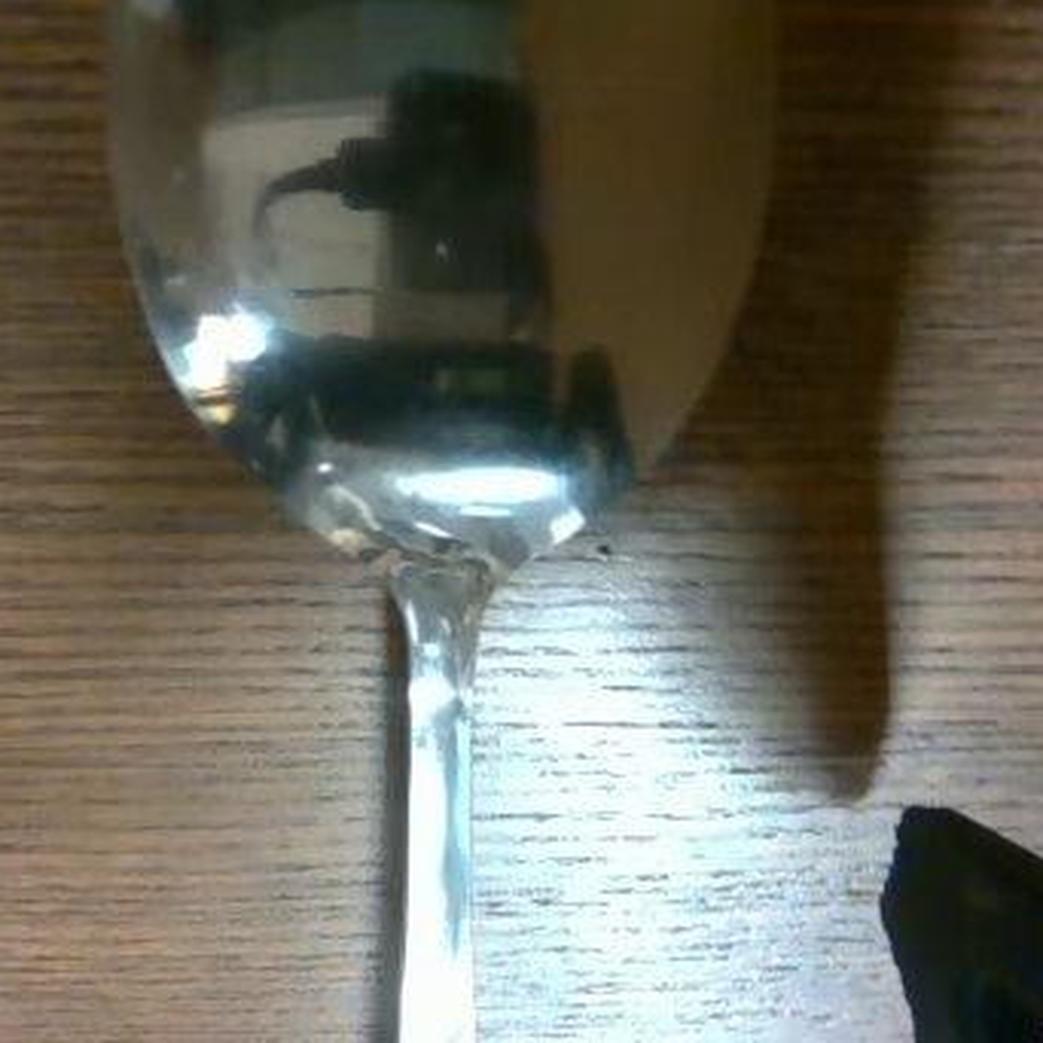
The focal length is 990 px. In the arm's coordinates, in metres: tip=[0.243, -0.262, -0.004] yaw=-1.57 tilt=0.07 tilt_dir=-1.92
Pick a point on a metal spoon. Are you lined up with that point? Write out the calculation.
Metal spoon: at (440, 224)
Where the gripper would land: (399, 832)
Offset right in the image ~ 0.002 m
Offset up in the image ~ 0.061 m
Image right, in the arm's axes = (cos(yaw), sin(yaw)) = (cos(-1.57), sin(-1.57)) = (0.001, -1.000)
Image up, in the arm's axes = (-sin(yaw), cos(yaw)) = (1.000, 0.001)
Move = offset right * image right + offset up * image up = 0.002 * (0.001, -1.000) + 0.061 * (1.000, 0.001) = (0.061, -0.002) m
Goal = tip + move = (0.243, -0.262) + (0.061, -0.002) = (0.304, -0.264) m
Distance to move = sqrt(0.061**2 + (-0.002)**2) = 0.061 m
Lined up (within 0.02 m)? 0.061 >= 0.02, so no
